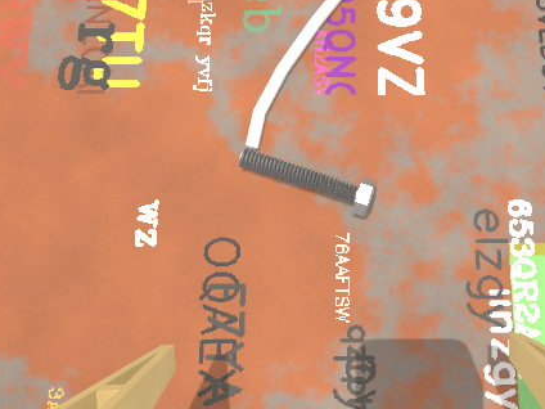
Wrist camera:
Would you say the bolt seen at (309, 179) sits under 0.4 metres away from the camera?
yes

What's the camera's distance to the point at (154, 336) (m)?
Its depth is about 0.202 metres.

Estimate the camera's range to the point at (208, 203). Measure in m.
It's roughly 0.206 metres from the lens.

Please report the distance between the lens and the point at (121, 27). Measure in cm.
22.0 centimetres.

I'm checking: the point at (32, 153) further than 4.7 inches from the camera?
yes

